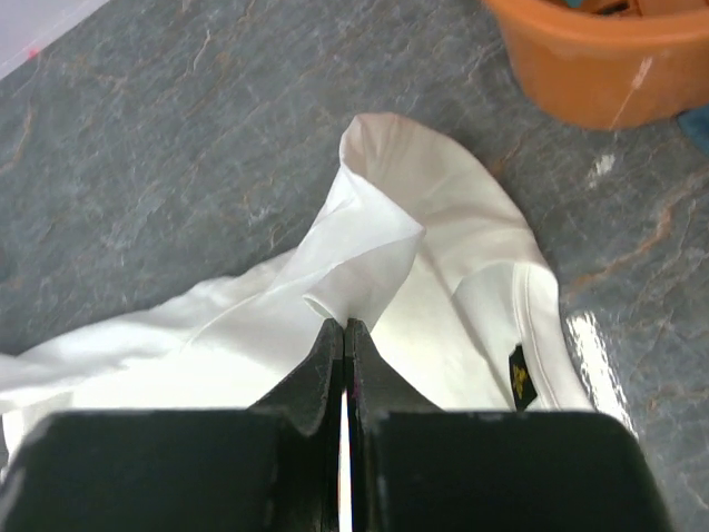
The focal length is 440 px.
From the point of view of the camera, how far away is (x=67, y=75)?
0.51 m

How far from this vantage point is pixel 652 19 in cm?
13.8

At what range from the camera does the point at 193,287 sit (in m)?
0.43

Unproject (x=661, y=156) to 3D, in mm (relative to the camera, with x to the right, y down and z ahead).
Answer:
(199, -71, 281)

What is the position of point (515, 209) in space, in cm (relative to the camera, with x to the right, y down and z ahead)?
(11.4, -4.0, 30.7)

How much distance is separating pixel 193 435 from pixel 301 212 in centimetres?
35.7

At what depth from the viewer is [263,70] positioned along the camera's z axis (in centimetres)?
40.1

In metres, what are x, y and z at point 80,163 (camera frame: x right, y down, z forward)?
(-0.316, -0.119, 0.495)

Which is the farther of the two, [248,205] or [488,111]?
[248,205]

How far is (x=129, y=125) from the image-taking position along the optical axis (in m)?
0.47

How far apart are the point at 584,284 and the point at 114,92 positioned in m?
0.50

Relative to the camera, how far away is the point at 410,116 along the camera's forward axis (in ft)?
1.14

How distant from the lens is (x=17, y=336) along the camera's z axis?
1.747 ft

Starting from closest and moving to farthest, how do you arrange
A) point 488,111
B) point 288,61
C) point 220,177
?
point 488,111, point 288,61, point 220,177

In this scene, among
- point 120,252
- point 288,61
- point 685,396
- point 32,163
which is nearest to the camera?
point 685,396

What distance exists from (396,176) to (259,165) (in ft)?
0.48

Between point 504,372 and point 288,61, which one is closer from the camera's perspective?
point 504,372

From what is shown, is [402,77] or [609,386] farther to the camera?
[402,77]

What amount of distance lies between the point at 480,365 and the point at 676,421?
0.12m

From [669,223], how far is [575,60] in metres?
0.16

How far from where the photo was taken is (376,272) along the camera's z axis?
0.19 metres

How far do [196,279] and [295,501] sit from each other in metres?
0.41

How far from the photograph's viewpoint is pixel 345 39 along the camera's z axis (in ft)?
1.21
